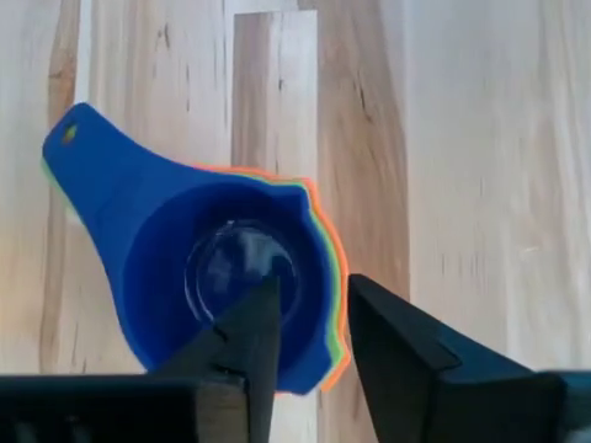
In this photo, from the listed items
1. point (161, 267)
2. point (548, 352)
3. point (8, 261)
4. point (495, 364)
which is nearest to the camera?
point (495, 364)

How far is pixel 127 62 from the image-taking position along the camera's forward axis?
21.4 cm

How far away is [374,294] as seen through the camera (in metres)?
0.091

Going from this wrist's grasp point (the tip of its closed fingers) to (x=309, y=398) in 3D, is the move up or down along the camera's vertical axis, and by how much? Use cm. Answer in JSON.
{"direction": "down", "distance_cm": 6.6}

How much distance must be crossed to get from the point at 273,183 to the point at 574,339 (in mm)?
159

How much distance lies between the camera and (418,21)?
0.207 m

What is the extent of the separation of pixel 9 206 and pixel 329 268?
18.5cm

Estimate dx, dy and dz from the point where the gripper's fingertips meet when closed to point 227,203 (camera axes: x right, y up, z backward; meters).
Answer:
(-0.032, 0.026, -0.042)

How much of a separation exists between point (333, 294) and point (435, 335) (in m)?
0.066

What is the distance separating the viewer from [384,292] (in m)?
0.093

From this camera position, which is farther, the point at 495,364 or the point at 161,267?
the point at 161,267

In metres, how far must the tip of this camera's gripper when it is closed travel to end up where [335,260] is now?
0.029

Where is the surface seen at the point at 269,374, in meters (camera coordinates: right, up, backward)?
(-0.005, -0.031, -0.080)

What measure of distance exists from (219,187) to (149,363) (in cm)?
6.4

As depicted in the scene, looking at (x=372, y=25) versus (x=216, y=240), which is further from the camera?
(x=372, y=25)

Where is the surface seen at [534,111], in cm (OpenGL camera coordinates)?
(11.7, 5.4, -19.8)

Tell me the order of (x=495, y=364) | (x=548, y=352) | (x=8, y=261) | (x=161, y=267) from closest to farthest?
(x=495, y=364) → (x=161, y=267) → (x=548, y=352) → (x=8, y=261)

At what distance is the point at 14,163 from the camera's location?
21.2 centimetres

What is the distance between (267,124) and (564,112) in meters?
0.145

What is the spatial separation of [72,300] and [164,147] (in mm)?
94

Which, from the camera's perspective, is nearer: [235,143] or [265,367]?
[265,367]

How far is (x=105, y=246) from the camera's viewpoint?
13.7 centimetres

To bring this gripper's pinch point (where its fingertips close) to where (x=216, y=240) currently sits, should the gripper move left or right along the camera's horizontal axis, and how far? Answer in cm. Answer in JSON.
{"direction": "left", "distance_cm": 4.0}

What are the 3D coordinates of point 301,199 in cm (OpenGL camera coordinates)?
(0.2, 0.7, -13.6)

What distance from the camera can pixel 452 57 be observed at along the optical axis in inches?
8.01

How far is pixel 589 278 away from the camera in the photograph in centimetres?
18.9

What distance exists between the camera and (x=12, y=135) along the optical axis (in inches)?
8.43
